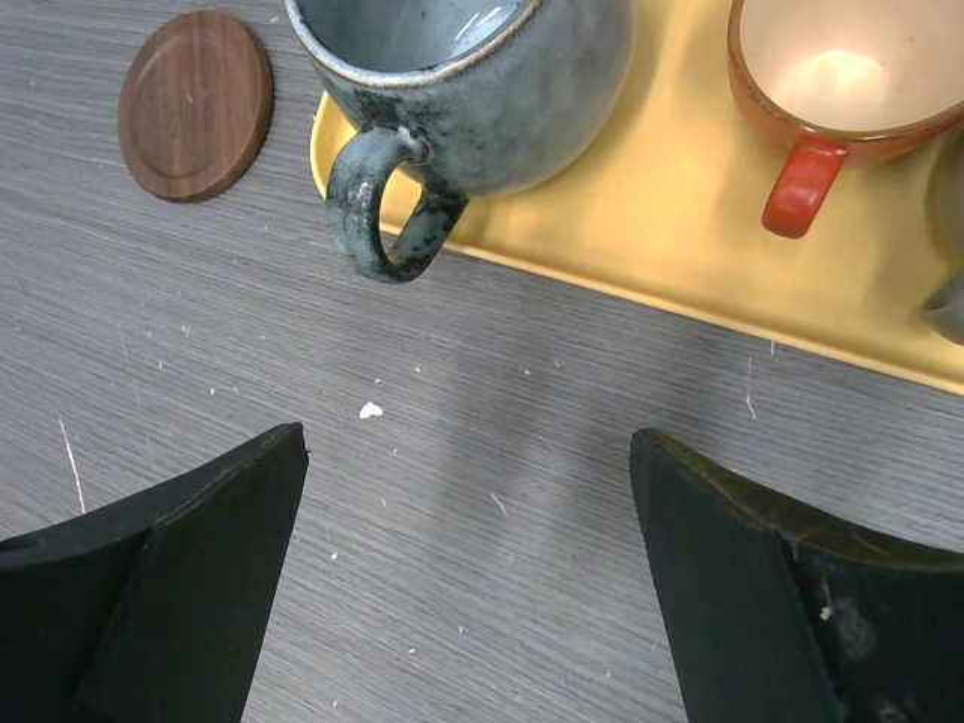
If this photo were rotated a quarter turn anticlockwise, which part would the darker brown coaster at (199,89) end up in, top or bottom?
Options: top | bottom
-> bottom
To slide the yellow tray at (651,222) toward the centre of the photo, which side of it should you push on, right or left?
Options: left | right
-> right
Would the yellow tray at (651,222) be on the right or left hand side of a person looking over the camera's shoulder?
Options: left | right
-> right
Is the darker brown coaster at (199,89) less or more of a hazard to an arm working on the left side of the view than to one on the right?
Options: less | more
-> more
